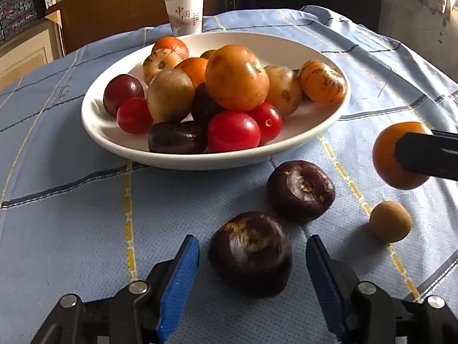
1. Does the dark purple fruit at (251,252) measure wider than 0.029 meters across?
Yes.
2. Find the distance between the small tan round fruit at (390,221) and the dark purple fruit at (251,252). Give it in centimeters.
~8.5 centimeters.
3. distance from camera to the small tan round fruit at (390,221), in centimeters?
~12.9 centimeters.
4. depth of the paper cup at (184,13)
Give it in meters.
~0.333 meters.
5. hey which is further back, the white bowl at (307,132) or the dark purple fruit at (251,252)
The white bowl.
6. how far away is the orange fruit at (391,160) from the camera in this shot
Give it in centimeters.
~10.9 centimeters.
